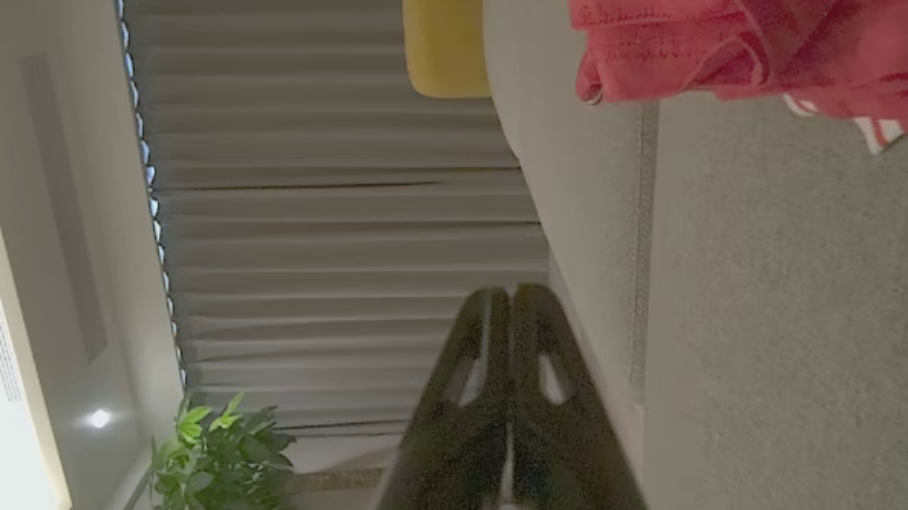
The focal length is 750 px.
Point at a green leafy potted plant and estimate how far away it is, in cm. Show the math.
Position in the image: (219, 461)
Edges: (154, 491), (288, 488)
Size in pixels = sqrt((288 - 154)^2 + (491 - 488)^2) = 134 px
Real size ≈ 61.5 cm
Depth = focal length * real size / size in pixels = 750 * 61.5 / 134 = 344.2 cm
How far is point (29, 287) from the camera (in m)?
3.359
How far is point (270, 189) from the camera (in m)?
3.984
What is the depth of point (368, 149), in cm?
394.0
